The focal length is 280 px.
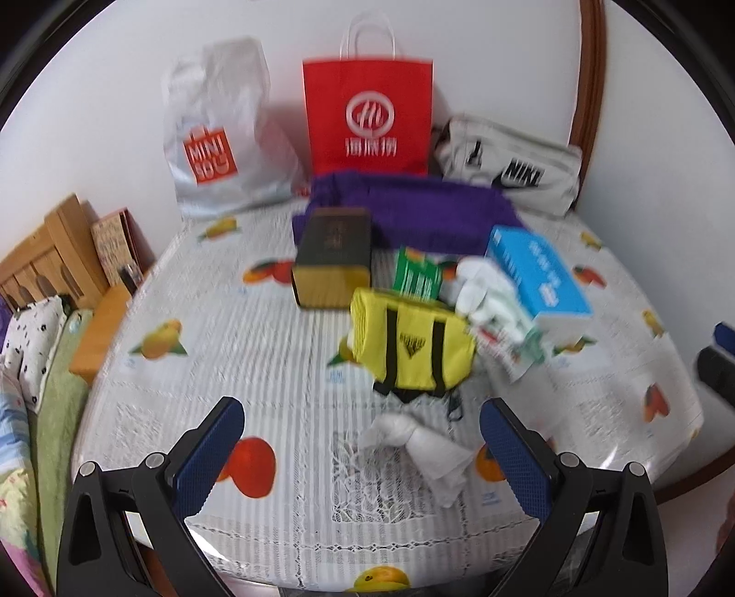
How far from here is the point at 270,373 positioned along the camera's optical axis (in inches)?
9.95

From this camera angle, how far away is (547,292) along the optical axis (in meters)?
0.247

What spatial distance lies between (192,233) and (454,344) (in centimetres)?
47.2

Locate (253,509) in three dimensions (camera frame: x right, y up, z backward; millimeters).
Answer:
(-84, -147, -170)

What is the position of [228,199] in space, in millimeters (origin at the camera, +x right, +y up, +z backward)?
(-242, 215, -435)

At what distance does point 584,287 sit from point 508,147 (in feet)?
1.035

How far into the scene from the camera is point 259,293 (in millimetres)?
327

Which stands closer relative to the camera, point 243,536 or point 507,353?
point 243,536

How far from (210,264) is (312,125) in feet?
1.014

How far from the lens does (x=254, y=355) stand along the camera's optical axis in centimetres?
26.8

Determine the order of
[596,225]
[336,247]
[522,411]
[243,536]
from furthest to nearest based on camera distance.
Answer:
[596,225], [336,247], [522,411], [243,536]

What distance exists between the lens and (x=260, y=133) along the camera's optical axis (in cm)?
35.8

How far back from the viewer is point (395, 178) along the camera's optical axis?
49.1 cm

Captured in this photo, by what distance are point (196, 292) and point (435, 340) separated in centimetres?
30.5

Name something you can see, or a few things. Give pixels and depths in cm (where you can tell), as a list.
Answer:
- blue tissue pack (537, 275): 26.4 cm
- dark box (333, 254): 27.3 cm
- purple towel (414, 206): 46.3 cm
- knotted white cloth (422, 448): 20.7 cm
- wooden headboard (45, 257)

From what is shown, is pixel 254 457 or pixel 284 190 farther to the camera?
pixel 284 190

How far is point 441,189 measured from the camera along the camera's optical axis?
1.616 feet

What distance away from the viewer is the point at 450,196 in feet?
1.615
